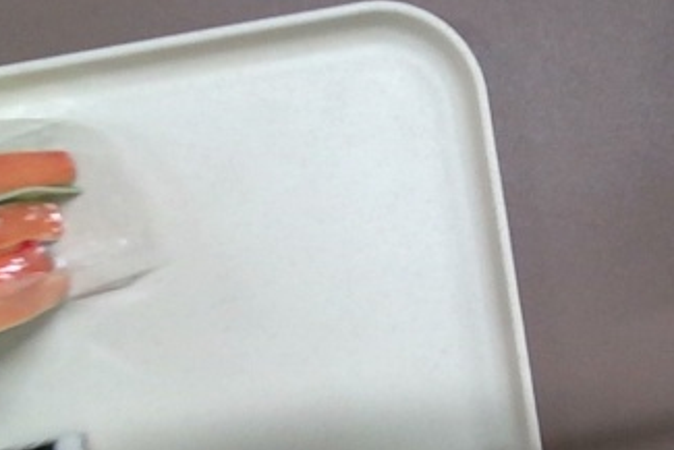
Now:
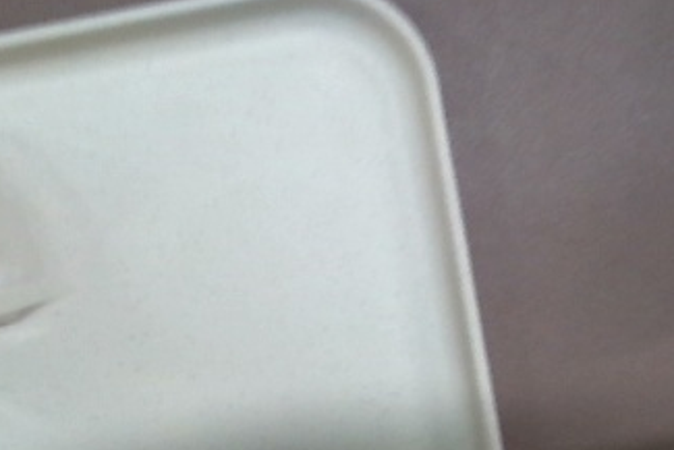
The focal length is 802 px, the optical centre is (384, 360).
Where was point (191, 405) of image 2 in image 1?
[273, 359]
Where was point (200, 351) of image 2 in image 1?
[280, 313]
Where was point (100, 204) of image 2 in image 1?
[198, 188]
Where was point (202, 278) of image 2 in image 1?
[283, 252]
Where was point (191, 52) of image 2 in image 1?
[277, 61]
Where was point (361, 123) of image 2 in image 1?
[420, 122]
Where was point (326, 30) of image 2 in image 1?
[392, 43]
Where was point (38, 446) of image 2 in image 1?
[142, 393]
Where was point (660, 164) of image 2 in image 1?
[670, 161]
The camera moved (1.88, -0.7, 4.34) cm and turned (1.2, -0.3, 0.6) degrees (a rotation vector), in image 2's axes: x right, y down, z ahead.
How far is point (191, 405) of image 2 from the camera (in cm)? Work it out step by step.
In image 1: (273, 359)
Lens distortion: small
Corrected for the turn = (273, 359) rotated by (-1.2, 0.3, -0.6) degrees = (277, 377)
Shift in x = 277 − 191 = 86 px
Pixels from centre = 277 − 384 = -107 px
Depth = (focal length × move right − pixels from centre × move ahead) / shift = (802 × 1.88 − (-107) × 4.34) / 86 = (1507.76 − (-464.38)) / 86 = 1972.14 / 86 = 22.9 cm
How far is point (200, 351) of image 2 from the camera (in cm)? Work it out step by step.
In image 1: (280, 313)
Lens distortion: small
Corrected for the turn = (280, 313) rotated by (-1.2, 0.3, -0.6) degrees = (284, 331)
Shift in x = 284 − 200 = 84 px
Pixels from centre = 284 − 384 = -100 px
Depth = (focal length × move right − pixels from centre × move ahead) / shift = (802 × 1.88 − (-100) × 4.34) / 84 = (1507.76 − (-434)) / 84 = 1941.76 / 84 = 23.1 cm
